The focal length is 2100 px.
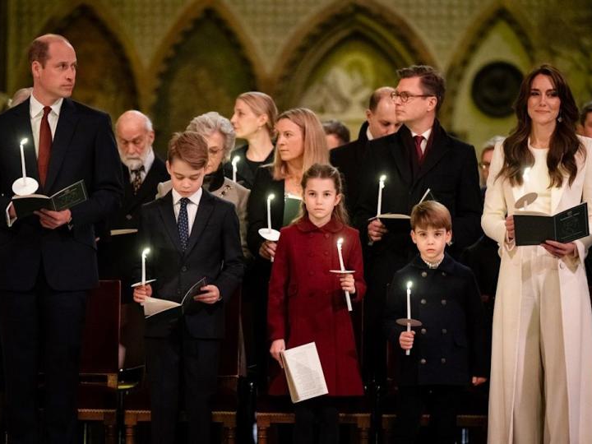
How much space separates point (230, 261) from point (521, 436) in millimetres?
1449

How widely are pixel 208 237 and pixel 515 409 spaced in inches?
58.8

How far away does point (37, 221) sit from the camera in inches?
331

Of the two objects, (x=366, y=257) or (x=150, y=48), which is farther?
(x=150, y=48)

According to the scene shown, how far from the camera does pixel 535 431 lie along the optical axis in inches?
339

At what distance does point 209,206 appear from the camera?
9023 mm

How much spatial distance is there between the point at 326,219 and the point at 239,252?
445mm

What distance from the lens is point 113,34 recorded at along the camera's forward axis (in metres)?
20.6

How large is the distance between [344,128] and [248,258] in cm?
396

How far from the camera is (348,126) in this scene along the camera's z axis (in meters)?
21.0

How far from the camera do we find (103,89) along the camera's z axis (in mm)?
20687

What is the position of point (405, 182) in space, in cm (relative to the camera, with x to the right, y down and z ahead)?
(51, -18, 973)

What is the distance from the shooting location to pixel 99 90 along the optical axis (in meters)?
20.7

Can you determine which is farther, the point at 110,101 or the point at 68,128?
the point at 110,101

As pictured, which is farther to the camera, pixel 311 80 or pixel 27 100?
pixel 311 80

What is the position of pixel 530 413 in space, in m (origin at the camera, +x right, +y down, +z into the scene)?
(0.96, 0.79, 8.62)

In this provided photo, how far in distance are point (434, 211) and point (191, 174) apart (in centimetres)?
106

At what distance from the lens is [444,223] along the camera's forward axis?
348 inches

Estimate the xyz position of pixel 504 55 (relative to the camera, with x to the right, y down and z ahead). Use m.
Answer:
(2.05, -1.64, 20.69)

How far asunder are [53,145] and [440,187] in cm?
199

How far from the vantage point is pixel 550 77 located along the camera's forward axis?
8.85 m
